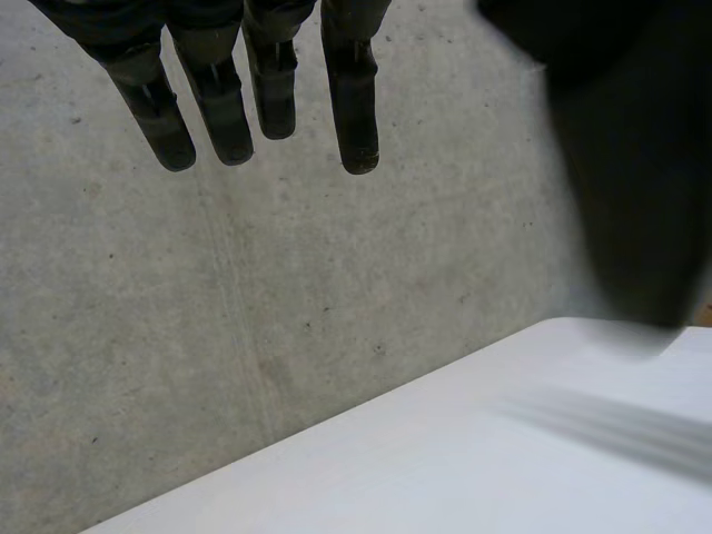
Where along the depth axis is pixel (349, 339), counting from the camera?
about 28.0 inches
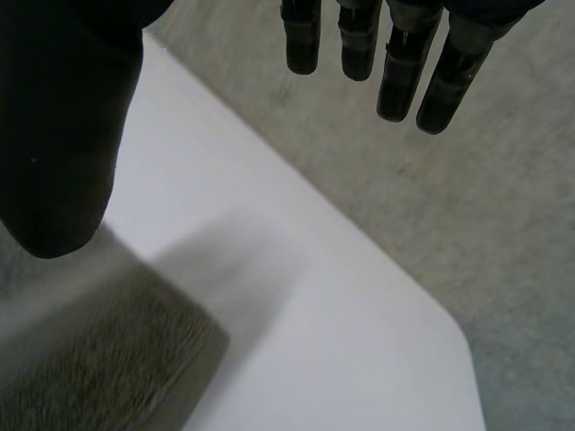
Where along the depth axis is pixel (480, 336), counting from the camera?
about 22.4 inches
